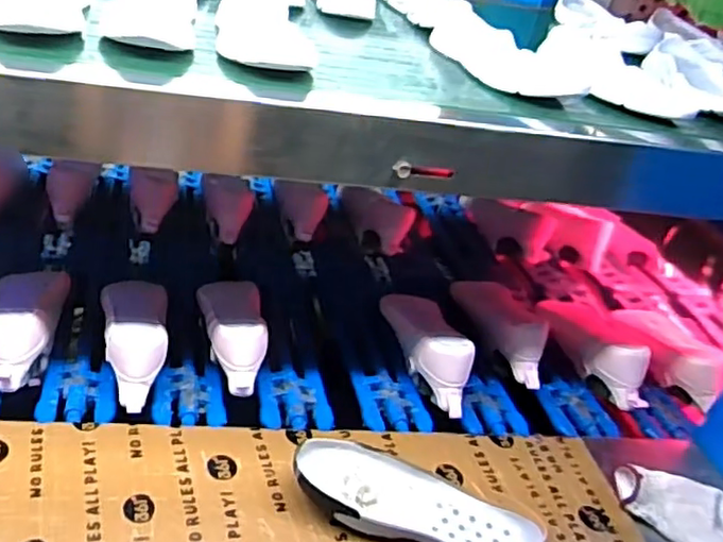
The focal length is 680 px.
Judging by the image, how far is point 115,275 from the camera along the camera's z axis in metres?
1.061

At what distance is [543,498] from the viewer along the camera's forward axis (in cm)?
78.9

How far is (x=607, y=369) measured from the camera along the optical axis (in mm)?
977

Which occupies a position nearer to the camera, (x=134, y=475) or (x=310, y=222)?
(x=134, y=475)

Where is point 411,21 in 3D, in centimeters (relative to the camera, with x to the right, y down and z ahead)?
(6.6, -36.7, 103.0)

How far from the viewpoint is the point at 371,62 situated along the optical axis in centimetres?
83.2

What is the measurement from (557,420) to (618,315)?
0.277 metres

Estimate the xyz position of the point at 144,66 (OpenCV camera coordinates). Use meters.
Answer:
(-0.225, -0.210, 0.677)

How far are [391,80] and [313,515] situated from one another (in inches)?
18.81

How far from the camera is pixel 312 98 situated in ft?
2.298

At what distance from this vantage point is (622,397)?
3.177 feet

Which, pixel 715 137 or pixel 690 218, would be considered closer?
pixel 715 137

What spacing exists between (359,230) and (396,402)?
0.427 metres

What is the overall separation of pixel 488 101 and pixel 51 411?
62.2 centimetres

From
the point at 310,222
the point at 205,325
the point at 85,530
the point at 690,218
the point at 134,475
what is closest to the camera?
the point at 85,530

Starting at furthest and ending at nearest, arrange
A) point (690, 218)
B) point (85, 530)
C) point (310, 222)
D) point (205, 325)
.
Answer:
1. point (310, 222)
2. point (690, 218)
3. point (205, 325)
4. point (85, 530)

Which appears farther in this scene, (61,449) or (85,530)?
(61,449)

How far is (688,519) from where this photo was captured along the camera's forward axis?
0.792 meters

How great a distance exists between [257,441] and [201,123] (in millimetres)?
675

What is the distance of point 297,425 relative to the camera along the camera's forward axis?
864mm

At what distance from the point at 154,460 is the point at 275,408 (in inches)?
7.99

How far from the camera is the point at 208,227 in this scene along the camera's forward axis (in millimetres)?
1190

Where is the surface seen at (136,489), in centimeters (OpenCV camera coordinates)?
(-23.3, 22.4, 67.2)
